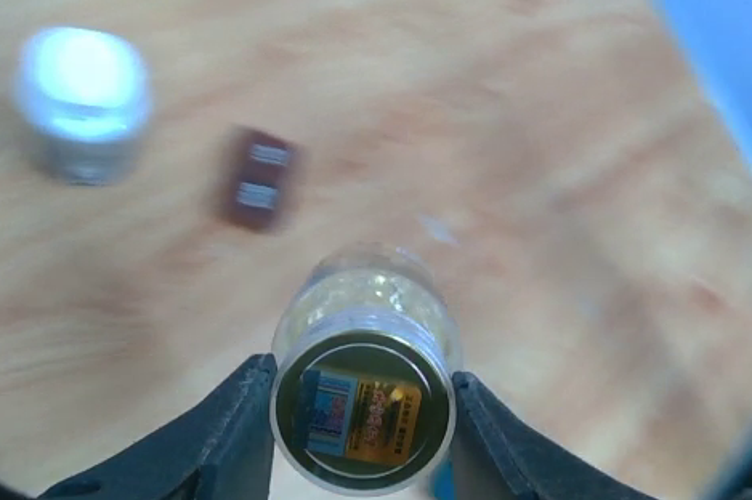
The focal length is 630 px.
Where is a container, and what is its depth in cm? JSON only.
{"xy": [366, 346], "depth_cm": 12.8}
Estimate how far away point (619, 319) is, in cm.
50.9
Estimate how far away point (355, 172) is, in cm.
43.3
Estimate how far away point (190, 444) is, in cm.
9.1
